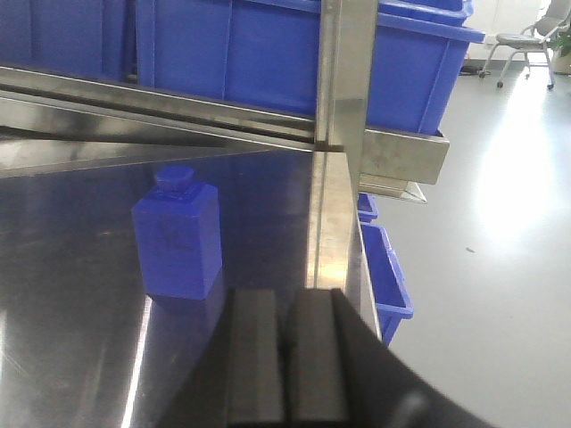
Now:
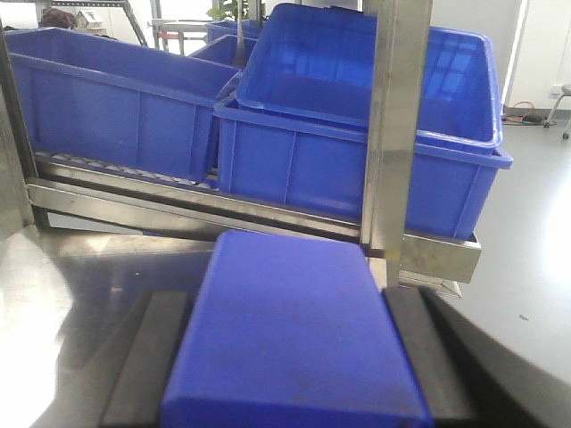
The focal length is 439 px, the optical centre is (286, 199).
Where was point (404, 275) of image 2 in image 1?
[364, 180]
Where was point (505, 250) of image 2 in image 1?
[449, 189]
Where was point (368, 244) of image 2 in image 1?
[325, 141]
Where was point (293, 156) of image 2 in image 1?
[231, 36]
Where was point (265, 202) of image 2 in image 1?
[198, 97]
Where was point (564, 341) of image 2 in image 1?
[509, 270]
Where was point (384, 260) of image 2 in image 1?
[344, 154]
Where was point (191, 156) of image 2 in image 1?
[103, 48]
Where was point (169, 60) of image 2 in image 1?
out of view
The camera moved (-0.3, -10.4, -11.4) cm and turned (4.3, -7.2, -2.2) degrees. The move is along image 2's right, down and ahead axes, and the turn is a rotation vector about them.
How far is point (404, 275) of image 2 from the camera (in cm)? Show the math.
Same point in image 1: (364, 180)
Lens distortion: small
With the camera's turn undone = (364, 180) rotated by (-4.3, 7.2, 2.2) degrees = (423, 217)
Shift in y = 217 - 275 = -58 px
Pixels from centre = 217 - 199 = 18 px
Depth = (focal length * move down - pixels from centre * move ahead) / shift = (439 * (-10.4) - 18 * (-11.4)) / (-58) = (-4565.6 - (-205.2)) / (-58) = -4360.4 / (-58) = 75.2 cm
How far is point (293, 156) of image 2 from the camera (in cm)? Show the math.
Same point in image 1: (231, 36)
Lens distortion: small
With the camera's turn undone = (231, 36) rotated by (-4.3, 7.2, 2.2) degrees = (293, 73)
Shift in y = 73 - 156 = -83 px
Pixels from centre = 73 - 199 = -126 px
Depth = (focal length * move down - pixels from centre * move ahead) / shift = (439 * (-10.4) - (-126) * (-11.4)) / (-83) = (-4565.6 - 1436.4) / (-83) = -6002 / (-83) = 72.3 cm
